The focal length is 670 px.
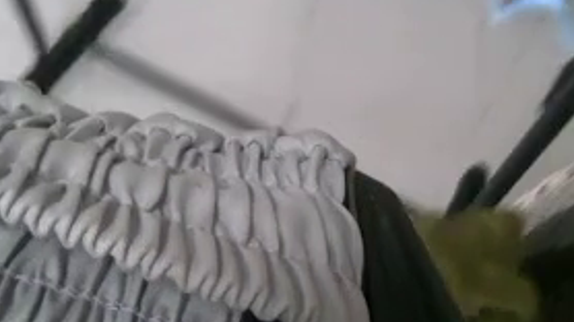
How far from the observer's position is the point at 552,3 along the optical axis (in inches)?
51.40

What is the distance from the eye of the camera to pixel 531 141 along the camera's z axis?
665 mm

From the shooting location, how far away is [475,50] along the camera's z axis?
49.25 inches

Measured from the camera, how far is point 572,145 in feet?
3.831

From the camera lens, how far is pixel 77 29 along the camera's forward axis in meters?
1.164

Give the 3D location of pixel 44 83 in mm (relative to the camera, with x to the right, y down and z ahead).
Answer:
(-408, -129, 1121)

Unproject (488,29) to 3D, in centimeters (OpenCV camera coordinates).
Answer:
(37.6, -24.4, 127.6)

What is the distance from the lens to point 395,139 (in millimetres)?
1143

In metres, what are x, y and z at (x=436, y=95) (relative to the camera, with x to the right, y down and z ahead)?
(0.262, -0.113, 1.194)

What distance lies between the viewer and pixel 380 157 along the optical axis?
3.681ft

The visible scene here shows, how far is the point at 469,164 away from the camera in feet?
3.706

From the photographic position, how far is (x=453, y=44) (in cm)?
125.2
